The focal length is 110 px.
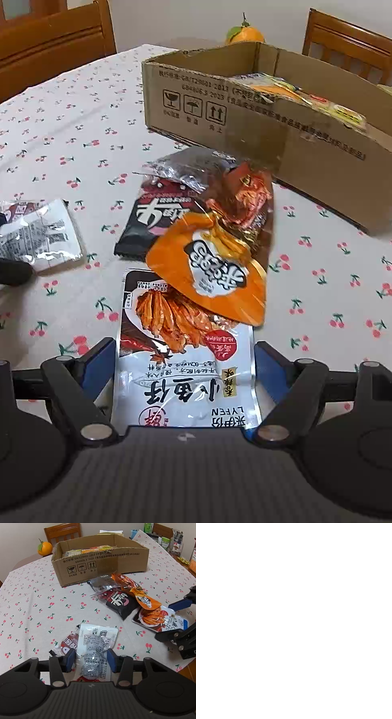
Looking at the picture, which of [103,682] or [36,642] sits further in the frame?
[36,642]

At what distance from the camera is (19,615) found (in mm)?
228

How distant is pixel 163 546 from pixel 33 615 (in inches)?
27.28

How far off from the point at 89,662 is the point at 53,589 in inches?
8.61

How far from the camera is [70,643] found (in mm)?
173

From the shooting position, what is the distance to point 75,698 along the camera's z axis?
46 millimetres

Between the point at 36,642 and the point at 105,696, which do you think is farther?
the point at 36,642

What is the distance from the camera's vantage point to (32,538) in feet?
2.740

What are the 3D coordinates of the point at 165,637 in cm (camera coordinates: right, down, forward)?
(10.5, 2.4, 14.8)

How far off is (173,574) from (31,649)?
45.1cm

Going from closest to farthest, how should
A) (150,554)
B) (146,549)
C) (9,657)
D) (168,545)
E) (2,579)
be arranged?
(9,657) → (146,549) → (150,554) → (168,545) → (2,579)

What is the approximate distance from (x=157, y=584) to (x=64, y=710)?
1.033 ft

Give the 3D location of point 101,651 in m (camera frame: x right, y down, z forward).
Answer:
(0.005, 0.042, 0.150)

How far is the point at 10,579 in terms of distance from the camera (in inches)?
14.41

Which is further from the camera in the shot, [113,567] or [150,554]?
[150,554]

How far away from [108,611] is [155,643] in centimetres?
10.6

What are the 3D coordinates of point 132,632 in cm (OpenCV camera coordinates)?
(5.9, 1.9, 18.5)

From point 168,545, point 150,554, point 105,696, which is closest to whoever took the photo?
point 105,696

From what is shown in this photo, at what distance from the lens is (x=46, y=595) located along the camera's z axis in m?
0.261

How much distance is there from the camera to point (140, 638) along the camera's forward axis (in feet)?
0.582

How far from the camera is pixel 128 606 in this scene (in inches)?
7.93

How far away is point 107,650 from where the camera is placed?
0.155m

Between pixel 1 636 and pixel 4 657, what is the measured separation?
0.208ft
